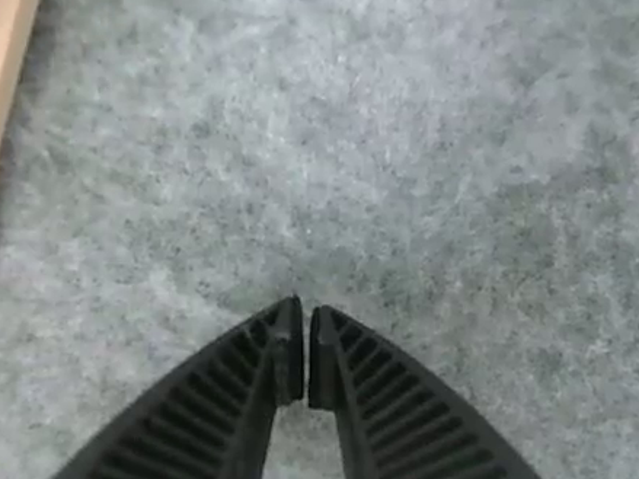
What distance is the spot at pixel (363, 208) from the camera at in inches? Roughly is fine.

5in

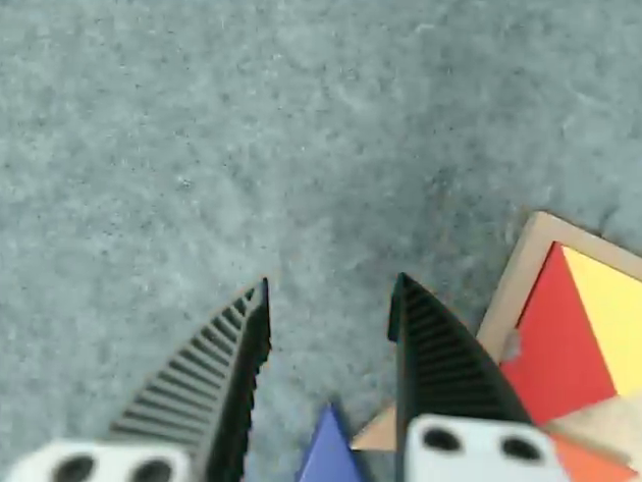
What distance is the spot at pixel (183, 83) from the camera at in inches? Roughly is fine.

8in

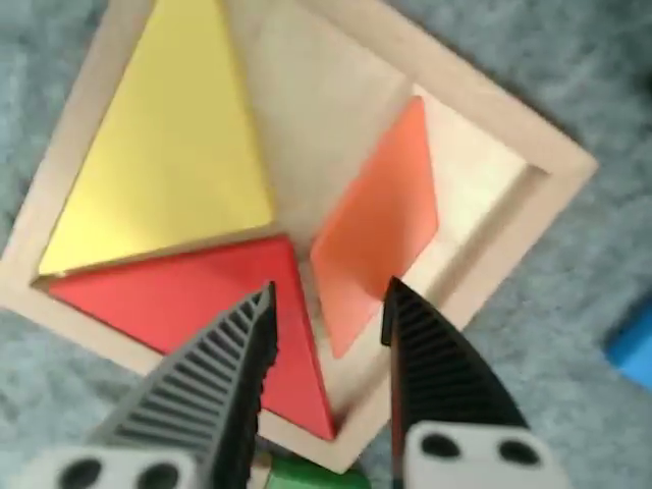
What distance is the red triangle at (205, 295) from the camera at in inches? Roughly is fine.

6in

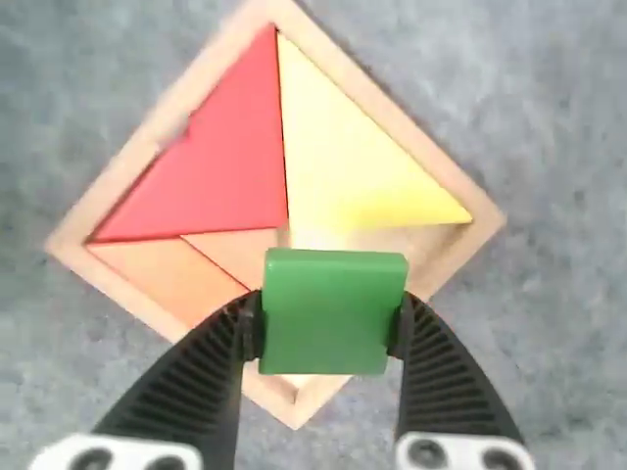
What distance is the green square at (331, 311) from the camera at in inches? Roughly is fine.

5in

